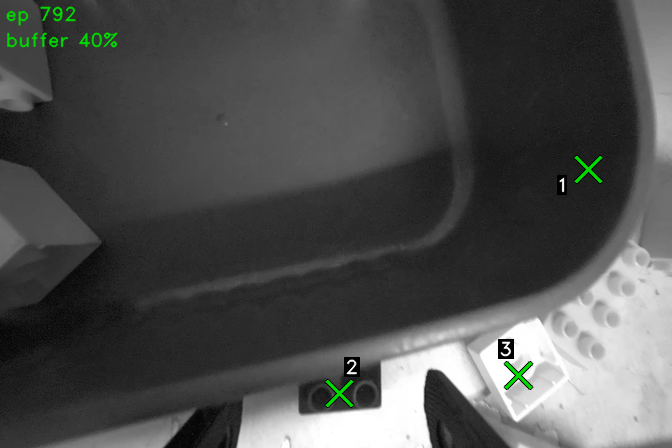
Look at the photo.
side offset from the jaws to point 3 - right: 8.5 centimetres
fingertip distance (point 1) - 10.2 centimetres
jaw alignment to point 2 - right: 0.3 centimetres and down: 1.1 centimetres
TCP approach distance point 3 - 2.0 centimetres
